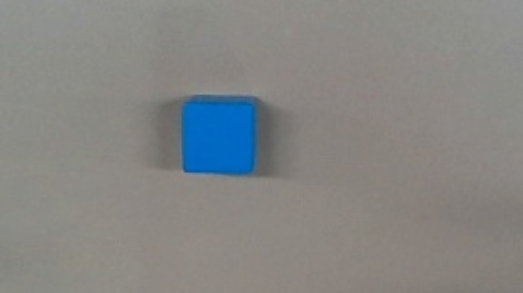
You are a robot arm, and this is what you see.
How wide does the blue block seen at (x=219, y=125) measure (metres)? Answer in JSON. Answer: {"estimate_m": 0.051}
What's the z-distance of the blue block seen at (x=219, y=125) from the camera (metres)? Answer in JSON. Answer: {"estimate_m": 0.495}
